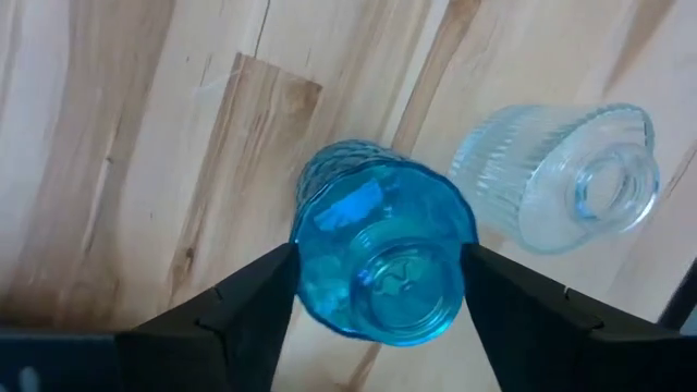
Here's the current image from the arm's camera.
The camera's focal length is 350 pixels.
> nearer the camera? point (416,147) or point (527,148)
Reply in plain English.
Should be point (527,148).
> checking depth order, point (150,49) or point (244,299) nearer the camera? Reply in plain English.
Pretty sure it's point (244,299).
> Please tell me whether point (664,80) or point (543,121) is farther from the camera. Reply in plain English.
Point (664,80) is more distant.
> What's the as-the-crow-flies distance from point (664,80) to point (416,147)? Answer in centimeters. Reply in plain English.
About 14.9 centimetres, straight-line.
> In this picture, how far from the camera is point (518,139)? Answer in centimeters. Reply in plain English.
The camera is 14.8 centimetres from point (518,139).
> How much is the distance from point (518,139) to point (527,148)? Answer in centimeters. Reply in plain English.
About 1.0 centimetres.
